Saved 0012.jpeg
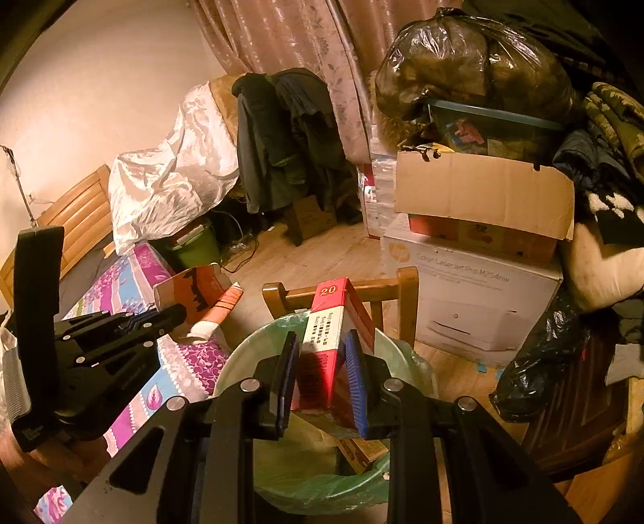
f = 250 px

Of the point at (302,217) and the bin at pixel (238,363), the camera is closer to the bin at pixel (238,363).
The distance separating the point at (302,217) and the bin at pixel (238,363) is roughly 1.24 m.
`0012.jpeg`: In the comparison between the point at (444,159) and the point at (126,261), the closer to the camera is the point at (444,159).
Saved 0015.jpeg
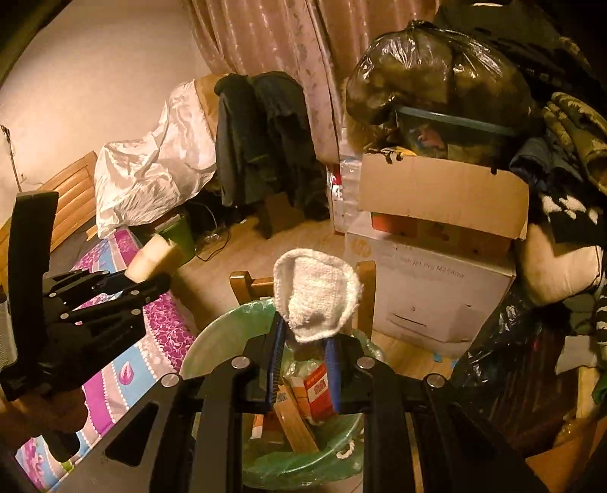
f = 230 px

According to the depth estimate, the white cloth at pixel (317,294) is 0.10 m from the camera.
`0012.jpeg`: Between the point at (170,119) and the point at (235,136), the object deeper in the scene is the point at (170,119).
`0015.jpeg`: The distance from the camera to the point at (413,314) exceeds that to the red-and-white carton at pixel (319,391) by 0.36 m.
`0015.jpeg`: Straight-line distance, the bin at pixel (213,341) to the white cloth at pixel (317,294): 0.28 m.
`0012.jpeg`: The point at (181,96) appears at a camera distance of 1.45 m.
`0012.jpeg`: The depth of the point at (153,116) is 1.38 m.
